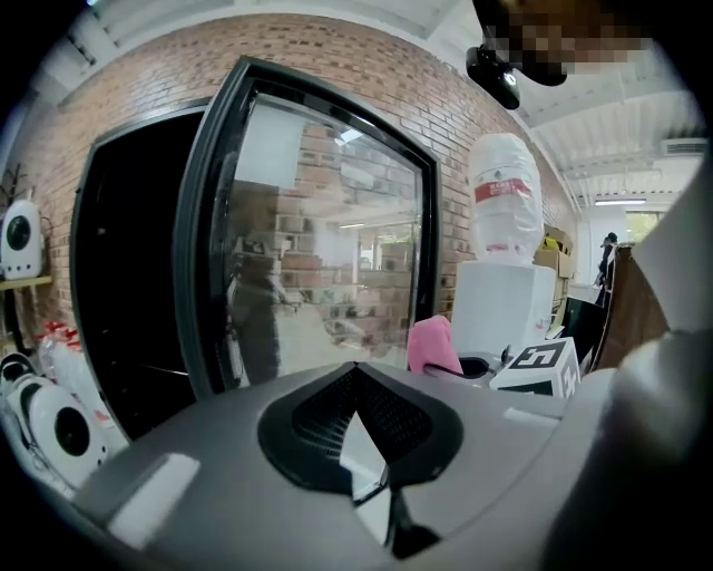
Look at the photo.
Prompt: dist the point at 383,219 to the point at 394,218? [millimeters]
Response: 25

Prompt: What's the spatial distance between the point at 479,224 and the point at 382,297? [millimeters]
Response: 493

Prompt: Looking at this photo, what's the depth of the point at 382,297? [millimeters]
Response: 273

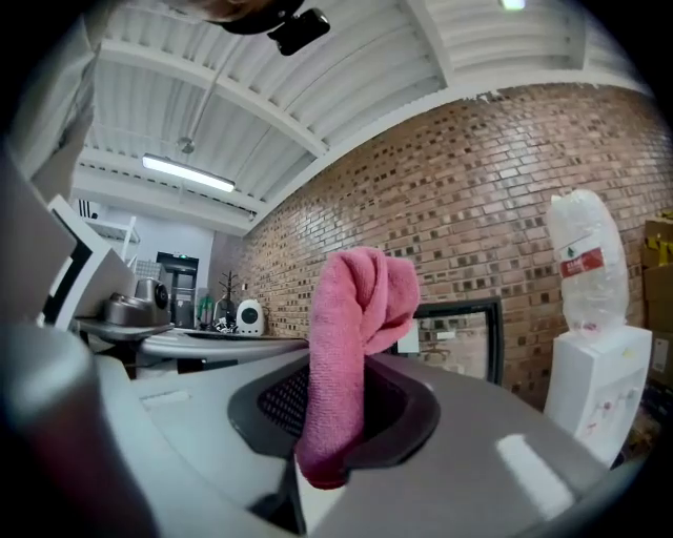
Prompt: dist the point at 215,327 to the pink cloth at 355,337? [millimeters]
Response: 1987

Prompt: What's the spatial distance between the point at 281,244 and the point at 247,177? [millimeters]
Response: 1280

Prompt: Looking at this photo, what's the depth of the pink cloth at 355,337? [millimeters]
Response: 80

